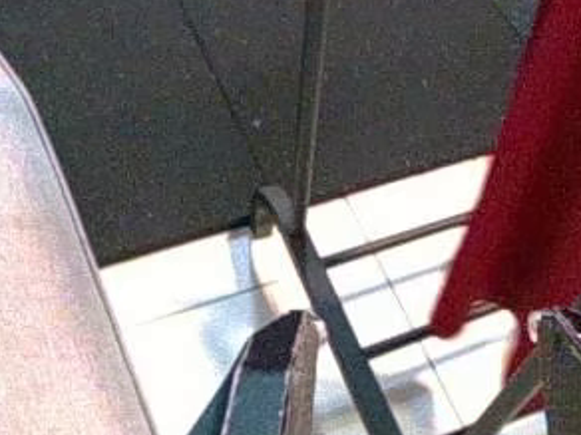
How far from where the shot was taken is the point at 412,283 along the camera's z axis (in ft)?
3.09

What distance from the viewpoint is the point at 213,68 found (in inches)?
44.15

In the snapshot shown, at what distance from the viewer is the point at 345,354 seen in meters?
0.73

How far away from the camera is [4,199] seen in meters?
0.56

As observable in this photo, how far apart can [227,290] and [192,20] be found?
44.7 centimetres

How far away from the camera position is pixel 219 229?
97.2 cm

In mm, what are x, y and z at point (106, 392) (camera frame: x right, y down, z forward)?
(-110, 106, 498)

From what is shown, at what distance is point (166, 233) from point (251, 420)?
2.925ft

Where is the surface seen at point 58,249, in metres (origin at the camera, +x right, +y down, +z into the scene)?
(-0.154, 0.022, 0.555)

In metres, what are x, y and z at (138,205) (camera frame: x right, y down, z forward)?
(-0.180, -0.014, 0.984)

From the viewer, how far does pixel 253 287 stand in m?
0.93

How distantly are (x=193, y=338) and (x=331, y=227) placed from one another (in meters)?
0.22

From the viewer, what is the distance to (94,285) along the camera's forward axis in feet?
1.83

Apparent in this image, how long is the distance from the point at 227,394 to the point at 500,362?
85.2 centimetres

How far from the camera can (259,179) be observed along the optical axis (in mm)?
1017

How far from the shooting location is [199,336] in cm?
89.2
